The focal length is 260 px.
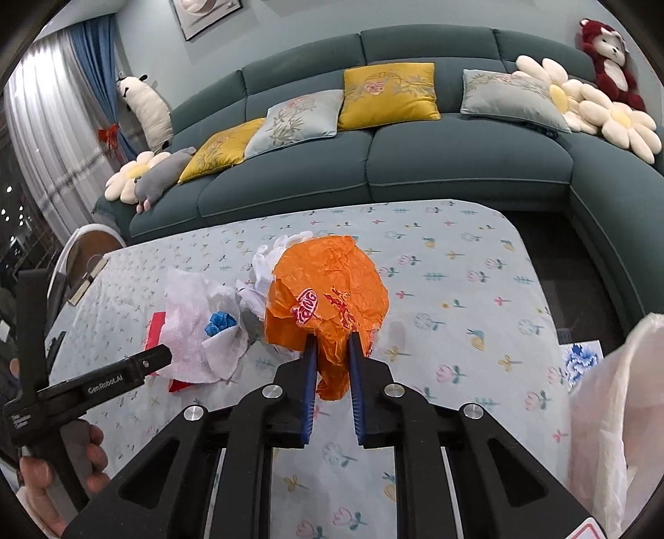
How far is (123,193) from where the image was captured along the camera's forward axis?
1.077 m

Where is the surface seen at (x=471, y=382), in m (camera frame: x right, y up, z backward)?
(0.105, -0.079, -0.165)

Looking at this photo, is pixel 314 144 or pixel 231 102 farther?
pixel 231 102

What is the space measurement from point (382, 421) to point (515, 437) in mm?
147

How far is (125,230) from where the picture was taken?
116.5 centimetres

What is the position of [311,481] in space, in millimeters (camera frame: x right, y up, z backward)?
(-16, -147, -143)

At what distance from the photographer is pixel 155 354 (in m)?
0.163

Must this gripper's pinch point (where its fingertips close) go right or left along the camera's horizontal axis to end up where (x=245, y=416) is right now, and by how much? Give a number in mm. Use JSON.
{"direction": "left", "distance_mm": 26}

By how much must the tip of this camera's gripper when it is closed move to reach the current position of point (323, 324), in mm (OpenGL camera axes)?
(-5, 17, 20)

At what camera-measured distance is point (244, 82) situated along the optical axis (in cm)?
112.2

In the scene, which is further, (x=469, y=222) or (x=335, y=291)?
(x=469, y=222)

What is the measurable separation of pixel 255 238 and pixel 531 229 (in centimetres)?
104.6

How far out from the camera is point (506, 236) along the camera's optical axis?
0.846 ft

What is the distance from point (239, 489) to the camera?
38 millimetres

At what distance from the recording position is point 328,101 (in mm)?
916

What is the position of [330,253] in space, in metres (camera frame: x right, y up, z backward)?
(-0.002, 0.015, -0.148)

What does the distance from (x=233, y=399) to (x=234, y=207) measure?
0.816 m

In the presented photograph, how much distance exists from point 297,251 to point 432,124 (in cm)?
84.4

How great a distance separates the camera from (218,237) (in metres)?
0.448

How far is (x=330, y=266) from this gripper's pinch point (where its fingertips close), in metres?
0.044

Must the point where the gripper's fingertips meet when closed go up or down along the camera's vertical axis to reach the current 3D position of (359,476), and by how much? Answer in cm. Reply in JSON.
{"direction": "down", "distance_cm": 10.1}

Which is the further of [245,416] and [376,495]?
[376,495]

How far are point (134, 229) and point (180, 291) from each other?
4.262 ft

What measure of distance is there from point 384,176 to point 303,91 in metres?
0.794

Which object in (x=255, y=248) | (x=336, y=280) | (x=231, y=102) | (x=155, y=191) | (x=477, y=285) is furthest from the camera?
(x=231, y=102)

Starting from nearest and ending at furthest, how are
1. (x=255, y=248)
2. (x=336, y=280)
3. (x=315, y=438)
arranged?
1. (x=336, y=280)
2. (x=315, y=438)
3. (x=255, y=248)

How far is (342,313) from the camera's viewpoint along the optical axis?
117 millimetres
